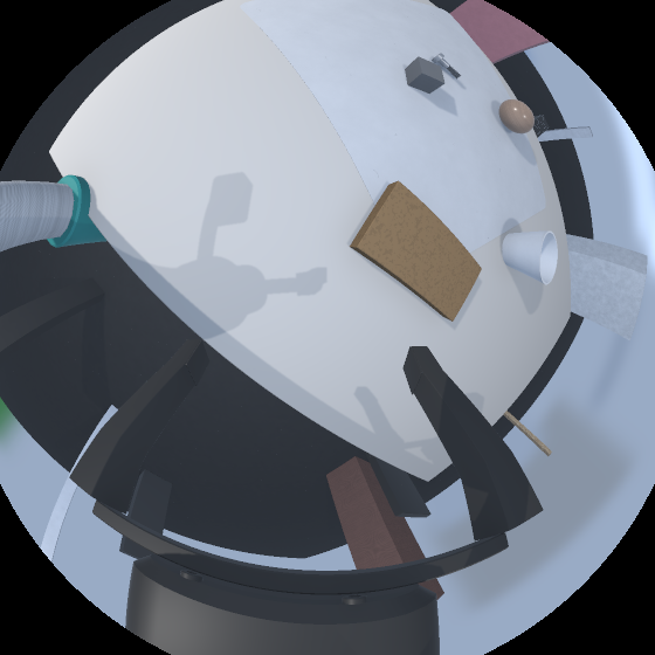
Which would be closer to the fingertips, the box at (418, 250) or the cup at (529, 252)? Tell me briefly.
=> The box is nearest.
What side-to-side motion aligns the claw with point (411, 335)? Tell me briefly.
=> 0.123 m to the right.
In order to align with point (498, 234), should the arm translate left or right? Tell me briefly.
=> That's right.
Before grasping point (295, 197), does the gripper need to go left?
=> yep
